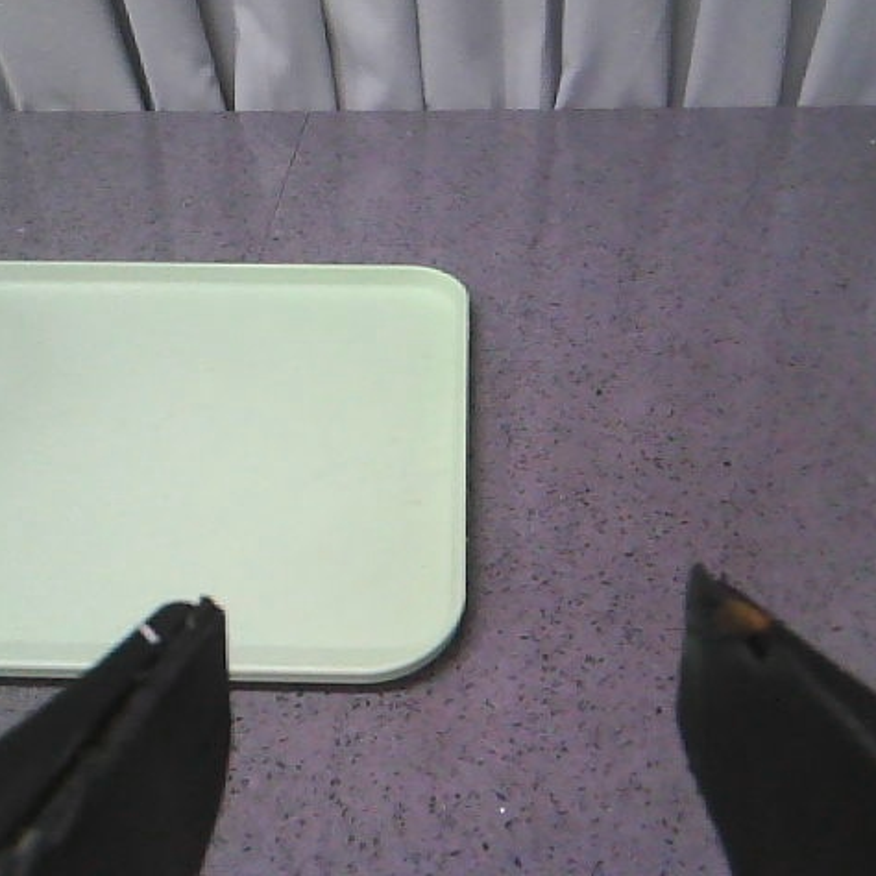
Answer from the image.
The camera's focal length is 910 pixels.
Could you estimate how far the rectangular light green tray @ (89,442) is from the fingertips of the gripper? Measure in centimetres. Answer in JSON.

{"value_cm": 32.9}

